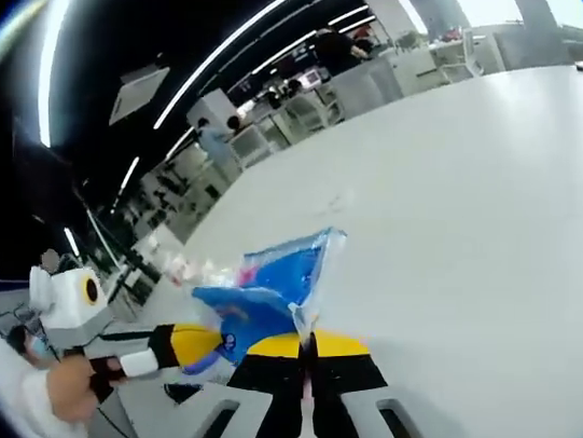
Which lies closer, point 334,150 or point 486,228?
point 486,228

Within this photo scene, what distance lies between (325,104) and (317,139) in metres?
2.12

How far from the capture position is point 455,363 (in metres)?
0.13

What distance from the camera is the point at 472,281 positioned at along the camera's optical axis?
172mm

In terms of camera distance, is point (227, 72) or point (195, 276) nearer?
point (195, 276)

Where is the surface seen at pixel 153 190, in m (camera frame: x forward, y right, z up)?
(4.484, -3.138, 0.675)

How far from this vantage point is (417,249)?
0.814ft

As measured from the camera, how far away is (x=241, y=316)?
16.0 centimetres

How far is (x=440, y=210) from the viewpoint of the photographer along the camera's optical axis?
26.6cm

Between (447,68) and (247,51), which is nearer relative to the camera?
(447,68)

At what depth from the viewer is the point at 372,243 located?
304 millimetres

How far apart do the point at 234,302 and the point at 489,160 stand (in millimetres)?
412

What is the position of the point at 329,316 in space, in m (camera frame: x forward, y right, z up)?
(0.255, 0.045, -0.117)

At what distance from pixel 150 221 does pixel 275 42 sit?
16.830 feet

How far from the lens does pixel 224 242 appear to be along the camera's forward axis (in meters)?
0.63

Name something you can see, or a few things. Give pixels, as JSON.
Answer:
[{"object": "tissue pack", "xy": [268, 289]}]

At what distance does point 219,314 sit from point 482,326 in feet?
0.78

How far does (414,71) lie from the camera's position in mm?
2782
